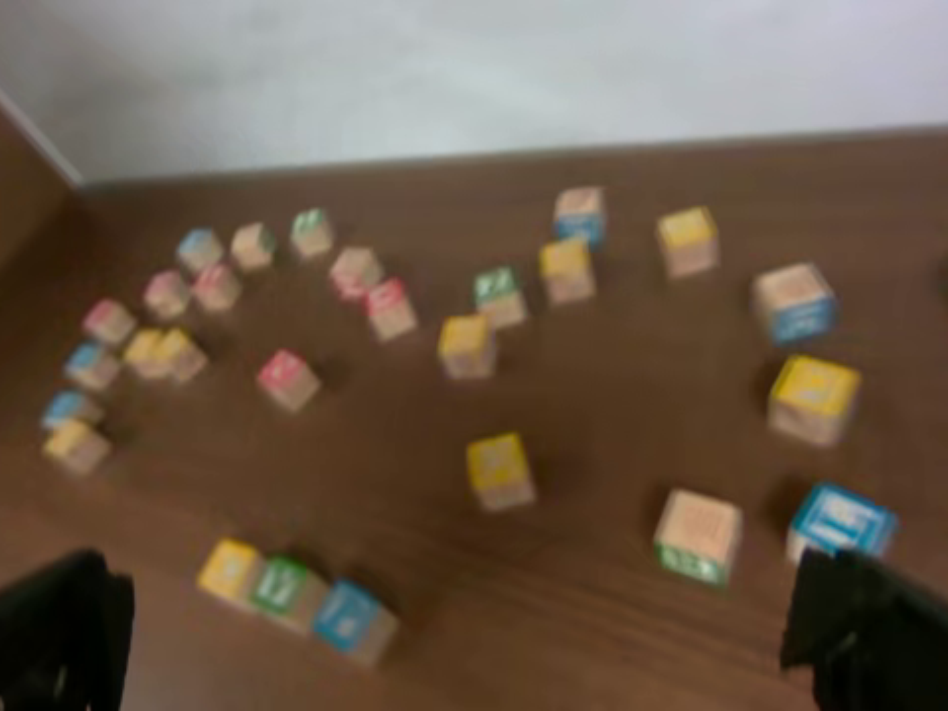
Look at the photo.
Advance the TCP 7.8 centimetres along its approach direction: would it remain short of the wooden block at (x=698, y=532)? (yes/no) Yes.
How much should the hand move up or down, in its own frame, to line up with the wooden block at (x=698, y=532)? 13.6 centimetres down.
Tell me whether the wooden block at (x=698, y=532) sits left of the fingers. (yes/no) No.
